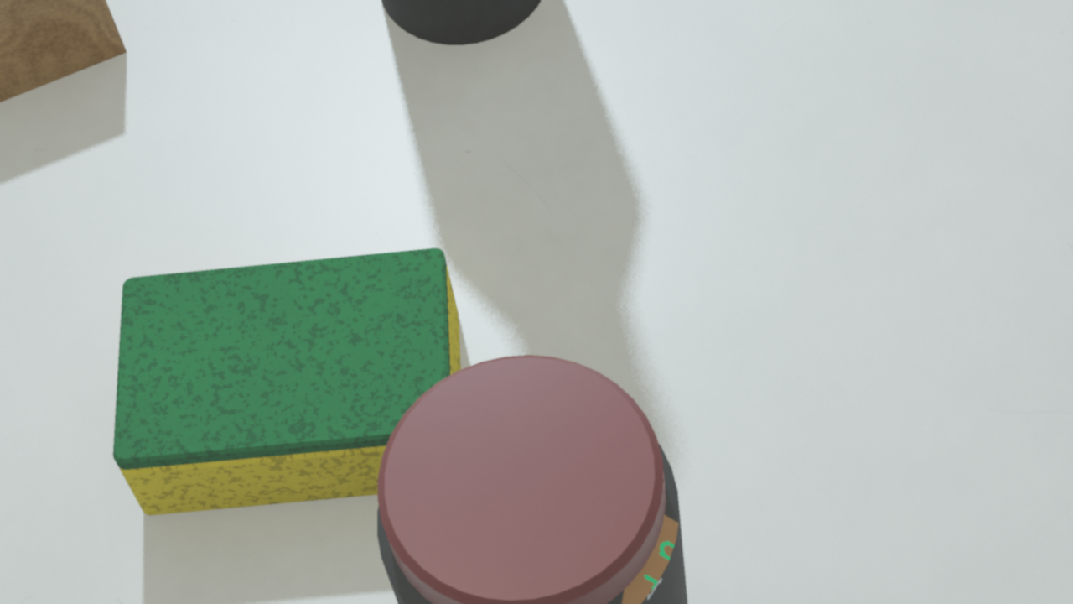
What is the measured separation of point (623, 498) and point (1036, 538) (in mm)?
174

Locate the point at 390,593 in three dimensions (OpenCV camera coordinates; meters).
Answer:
(-0.043, 0.086, 0.645)

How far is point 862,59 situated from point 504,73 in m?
0.12

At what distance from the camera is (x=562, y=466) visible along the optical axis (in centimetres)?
52.2

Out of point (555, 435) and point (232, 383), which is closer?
point (555, 435)

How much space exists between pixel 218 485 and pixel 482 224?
12.6cm

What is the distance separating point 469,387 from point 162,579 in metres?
0.17

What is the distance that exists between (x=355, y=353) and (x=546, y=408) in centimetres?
12.9

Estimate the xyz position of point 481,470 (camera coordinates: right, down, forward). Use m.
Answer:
(-0.013, 0.040, 0.523)

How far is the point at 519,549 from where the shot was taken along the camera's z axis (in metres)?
0.51

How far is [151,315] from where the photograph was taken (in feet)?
2.17

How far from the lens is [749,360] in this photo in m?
0.68

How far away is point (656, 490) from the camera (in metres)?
0.52

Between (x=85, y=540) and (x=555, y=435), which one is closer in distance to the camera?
(x=555, y=435)

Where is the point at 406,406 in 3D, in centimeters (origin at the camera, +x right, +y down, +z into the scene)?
(-3.8, 3.0, 63.6)

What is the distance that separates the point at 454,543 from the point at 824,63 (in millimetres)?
282

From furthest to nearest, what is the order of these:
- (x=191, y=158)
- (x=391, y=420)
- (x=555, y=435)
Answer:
(x=191, y=158)
(x=391, y=420)
(x=555, y=435)

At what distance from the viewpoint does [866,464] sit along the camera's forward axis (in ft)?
2.14

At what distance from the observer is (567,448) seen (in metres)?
0.52

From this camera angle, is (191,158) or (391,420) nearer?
(391,420)

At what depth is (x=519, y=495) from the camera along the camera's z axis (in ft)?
1.70

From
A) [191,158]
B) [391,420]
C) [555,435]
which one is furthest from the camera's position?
[191,158]

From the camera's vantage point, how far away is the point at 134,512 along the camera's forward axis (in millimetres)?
668
